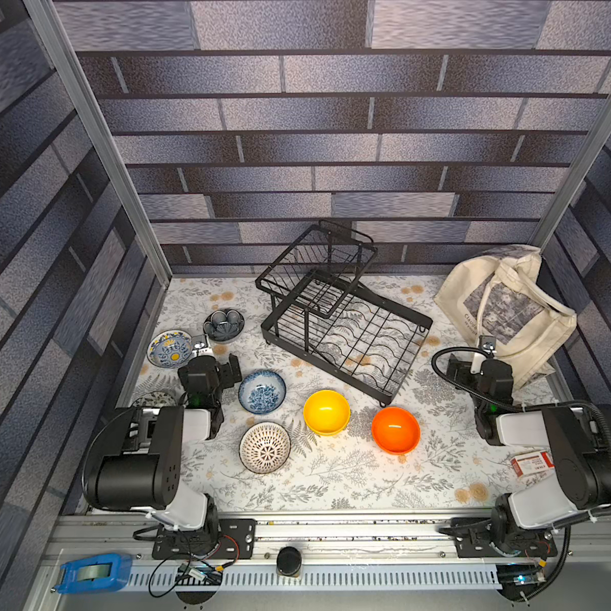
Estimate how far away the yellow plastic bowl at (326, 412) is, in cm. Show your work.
Edge pixels: (303, 412), (350, 412)
Actual size ≈ 11.5 cm
Size in the image = 350 - 303 = 47 px
Focal length ≈ 370 px
Depth = focal length * actual size / size in the image = 370 * 11.5 / 47 = 90.5 cm
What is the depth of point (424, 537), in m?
0.773
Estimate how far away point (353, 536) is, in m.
0.773
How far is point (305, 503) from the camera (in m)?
0.804
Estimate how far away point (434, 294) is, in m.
1.181
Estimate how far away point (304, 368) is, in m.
1.014
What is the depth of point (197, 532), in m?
0.639
